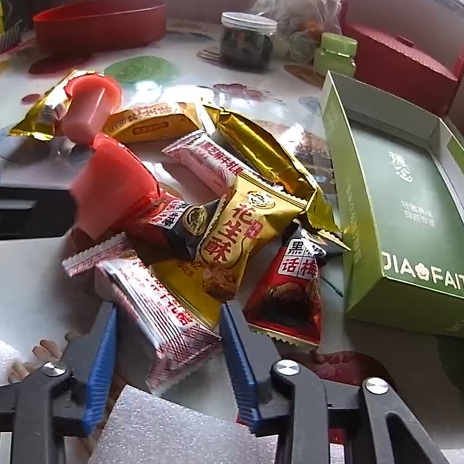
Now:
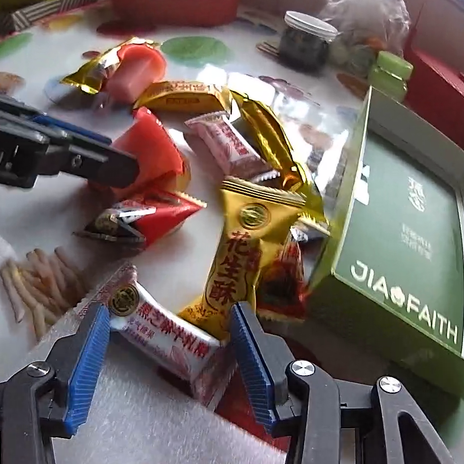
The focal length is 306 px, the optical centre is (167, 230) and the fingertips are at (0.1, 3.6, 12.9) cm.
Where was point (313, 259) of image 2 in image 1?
[342, 269]
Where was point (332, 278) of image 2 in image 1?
[383, 279]
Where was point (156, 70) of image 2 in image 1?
[111, 101]
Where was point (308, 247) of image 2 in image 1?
[331, 255]
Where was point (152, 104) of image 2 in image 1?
[120, 138]
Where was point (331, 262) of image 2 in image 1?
[378, 265]
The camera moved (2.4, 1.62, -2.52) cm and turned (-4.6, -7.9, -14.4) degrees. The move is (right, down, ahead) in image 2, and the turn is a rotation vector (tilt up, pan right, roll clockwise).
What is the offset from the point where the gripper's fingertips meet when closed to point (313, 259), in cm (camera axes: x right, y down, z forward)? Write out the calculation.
In image 1: (342, 269)
Lens distortion: too large to triangulate
Estimated depth ~ 15.9 cm
Right of the camera ~ 8.3 cm
Down from the camera ~ 1.6 cm
Offset = (right, down, depth) - fingertips = (8.3, 1.6, 15.9) - (0.1, 3.6, 12.9) = (8.2, -2.0, 3.0) cm
Is that point where the fingertips would close? no
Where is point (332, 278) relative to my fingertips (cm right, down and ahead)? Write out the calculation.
In image 1: (383, 279)
Lens distortion: too large to triangulate
Estimated depth ~ 11.3 cm
Right of the camera ~ 6.9 cm
Down from the camera ~ 2.0 cm
Offset = (right, down, depth) - fingertips = (6.9, 2.0, 11.3) - (0.1, 3.6, 12.9) = (6.8, -1.6, -1.6) cm
Is that point where the fingertips would close? no
